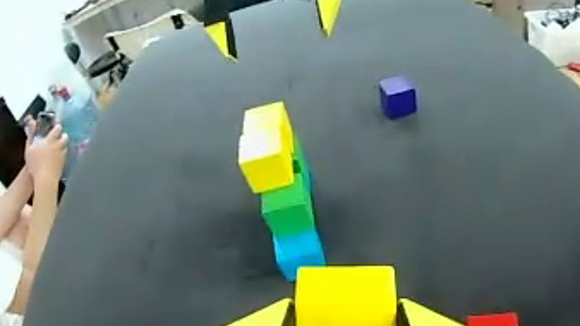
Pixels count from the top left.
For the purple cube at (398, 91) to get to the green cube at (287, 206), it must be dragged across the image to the left.
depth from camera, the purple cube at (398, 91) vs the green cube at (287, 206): farther
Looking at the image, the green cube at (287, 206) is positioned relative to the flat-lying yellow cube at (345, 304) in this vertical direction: up.
